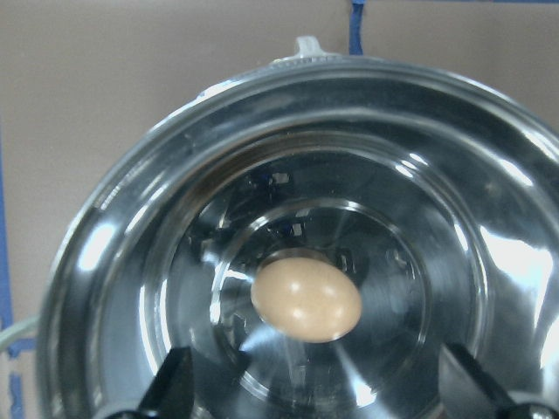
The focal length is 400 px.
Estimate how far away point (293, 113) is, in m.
0.171
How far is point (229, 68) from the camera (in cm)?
28.2
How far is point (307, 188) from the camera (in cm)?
23.5
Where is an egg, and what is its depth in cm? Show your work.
Position in the image: (303, 296)
Edges: (257, 274), (355, 323)
Size in the image = √((355 - 257)² + (323 - 274)²) = 110 px
True size ≈ 6.1 cm
Distance = focal length × true size / size in the image = 400 × 6.1 / 110 = 22.2 cm
